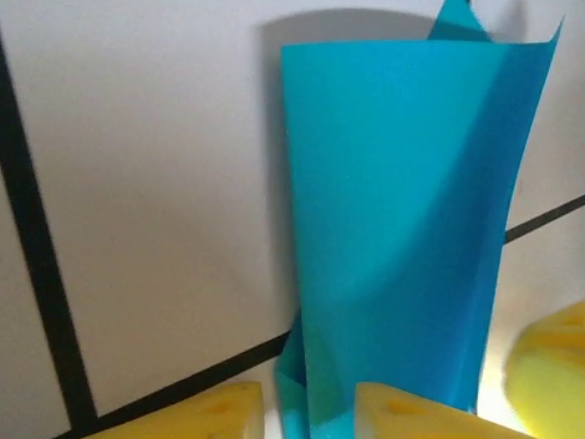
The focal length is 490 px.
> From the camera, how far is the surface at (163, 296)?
8.0 cm
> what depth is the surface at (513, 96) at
12.2 cm
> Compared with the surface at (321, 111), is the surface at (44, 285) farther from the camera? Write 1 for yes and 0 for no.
0
